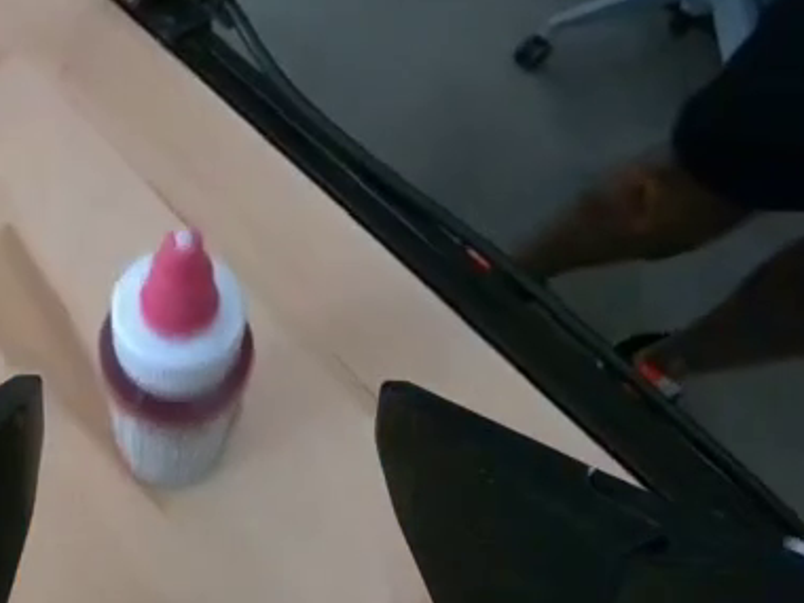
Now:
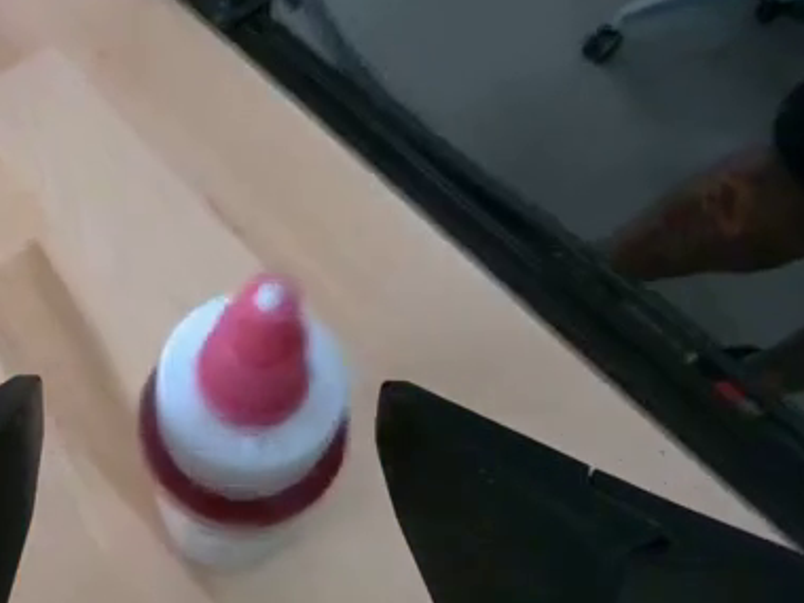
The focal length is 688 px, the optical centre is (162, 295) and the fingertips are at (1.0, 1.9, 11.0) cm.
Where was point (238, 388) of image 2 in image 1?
[168, 309]
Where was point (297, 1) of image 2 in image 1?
[230, 20]
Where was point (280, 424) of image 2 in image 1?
[199, 335]
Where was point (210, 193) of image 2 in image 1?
[158, 185]
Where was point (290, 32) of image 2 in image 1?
[226, 46]
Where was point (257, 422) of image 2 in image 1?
[182, 334]
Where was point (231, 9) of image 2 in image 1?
[176, 26]
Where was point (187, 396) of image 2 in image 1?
[133, 319]
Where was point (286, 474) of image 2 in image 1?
[207, 375]
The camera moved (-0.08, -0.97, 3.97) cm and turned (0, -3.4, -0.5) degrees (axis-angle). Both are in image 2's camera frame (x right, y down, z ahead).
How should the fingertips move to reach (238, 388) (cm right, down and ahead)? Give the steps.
Same point in image 1: (168, 309)
Lens distortion: small
Corrected for the turn = (168, 309) rotated by (0, 3.4, 0.5) degrees = (209, 309)
Parallax in y = 309 - 388 = -79 px
Pixels from centre = 309 - 295 = 14 px
Depth = (focal length * move down - pixels from centre * move ahead) / parallax = (688 * (-0.97) - 14 * 3.97) / (-79) = (-667.36 - 55.58) / (-79) = -722.94 / (-79) = 9.2 cm
Right of the camera = (x - centre x) * depth / focal length = (238 - 162) * 9.2 / 688 = 1.0 cm
Down from the camera = (y - centre y) * depth / focal length = (388 - 295) * 9.2 / 688 = 1.2 cm
From the fingertips = (right, down, depth) - fingertips = (1.0, 1.2, 9.2) - (1.0, 1.9, 11.0) = (0.0, -0.7, -1.8) cm
Would closing now pinch that exact spot? maybe
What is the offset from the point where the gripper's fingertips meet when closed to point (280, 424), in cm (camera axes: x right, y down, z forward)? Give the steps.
Same point in image 1: (199, 335)
Lens distortion: small
Corrected for the turn = (199, 335) rotated by (0, 3.4, 0.5) degrees = (240, 336)
Parallax in y = 336 - 424 = -88 px
Pixels from centre = 336 - 295 = 41 px
Depth = (focal length * move down - pixels from centre * move ahead) / parallax = (688 * (-0.97) - 41 * 3.97) / (-88) = (-667.36 - 162.77) / (-88) = -830.13 / (-88) = 9.4 cm
Right of the camera = (x - centre x) * depth / focal length = (280 - 162) * 9.4 / 688 = 1.6 cm
Down from the camera = (y - centre y) * depth / focal length = (424 - 295) * 9.4 / 688 = 1.8 cm
From the fingertips = (right, down, depth) - fingertips = (1.6, 1.8, 9.4) - (1.0, 1.9, 11.0) = (0.6, -0.1, -1.6) cm
Would closing now pinch that exact spot? yes
